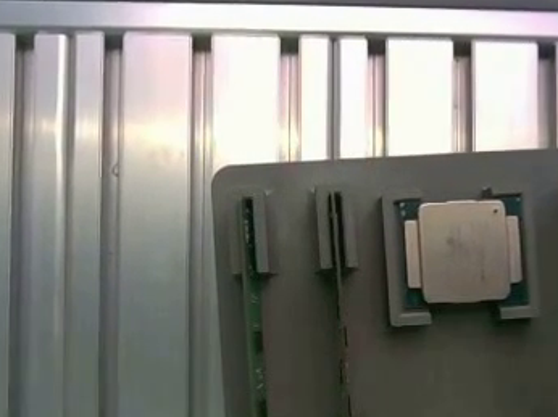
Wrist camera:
### What's the depth to the processor at pixel 462,251?
A. 14.3 centimeters
B. 26.3 centimeters
B

### Give me the depth of the point at 28,326.
A. 18.7 centimeters
B. 42.6 centimeters
C. 28.2 centimeters
D. 12.4 centimeters
C

### How far off is the ram at pixel 341,359 from whoever took this picture?
A. 49.1 centimeters
B. 26.6 centimeters
B

### What's the range from the camera to the point at 200,255?
A. 5.9 centimeters
B. 13.0 centimeters
C. 28.4 centimeters
C

